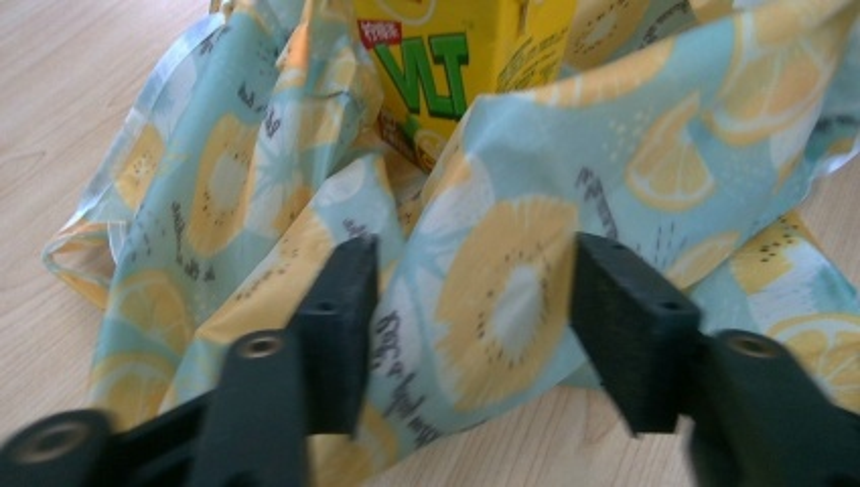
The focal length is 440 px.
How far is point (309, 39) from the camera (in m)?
0.14
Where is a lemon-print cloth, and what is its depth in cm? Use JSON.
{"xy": [664, 153], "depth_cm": 10.9}
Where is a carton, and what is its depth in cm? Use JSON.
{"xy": [461, 49], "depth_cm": 12.8}
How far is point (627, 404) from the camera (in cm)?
7.5
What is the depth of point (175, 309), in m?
0.15
